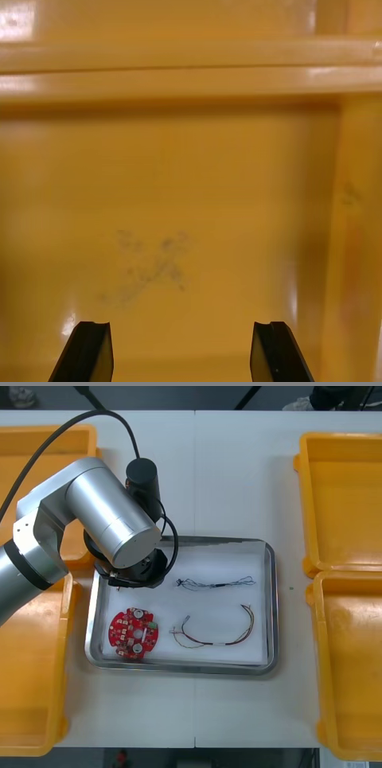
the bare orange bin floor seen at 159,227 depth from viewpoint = 25.7 centimetres
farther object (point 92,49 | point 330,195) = point 330,195
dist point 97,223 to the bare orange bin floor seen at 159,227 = 5.0 centimetres
